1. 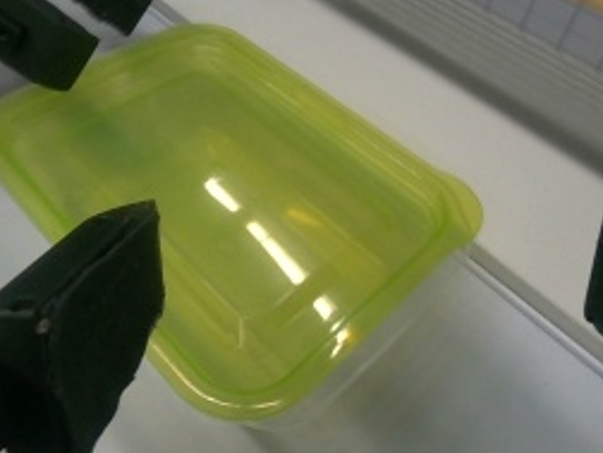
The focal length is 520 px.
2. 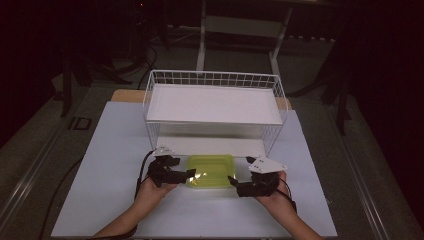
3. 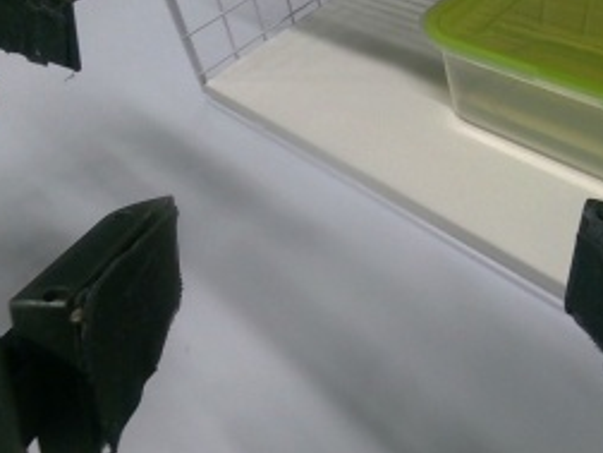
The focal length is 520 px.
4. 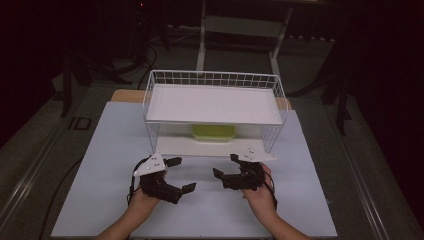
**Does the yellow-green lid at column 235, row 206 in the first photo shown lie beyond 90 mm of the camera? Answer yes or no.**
Yes.

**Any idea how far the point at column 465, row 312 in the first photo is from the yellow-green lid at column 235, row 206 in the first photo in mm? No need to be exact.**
Approximately 104 mm.

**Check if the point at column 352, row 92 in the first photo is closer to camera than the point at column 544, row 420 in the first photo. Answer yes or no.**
No.

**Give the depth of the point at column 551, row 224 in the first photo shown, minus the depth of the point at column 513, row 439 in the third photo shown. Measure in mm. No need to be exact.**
41 mm.

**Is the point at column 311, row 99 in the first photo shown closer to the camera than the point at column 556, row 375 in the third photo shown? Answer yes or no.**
No.

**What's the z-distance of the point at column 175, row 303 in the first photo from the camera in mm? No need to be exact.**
Approximately 198 mm.

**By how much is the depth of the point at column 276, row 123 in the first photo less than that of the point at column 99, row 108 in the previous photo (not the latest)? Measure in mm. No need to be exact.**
97 mm.

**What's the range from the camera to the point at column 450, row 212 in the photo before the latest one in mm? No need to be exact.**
Approximately 221 mm.

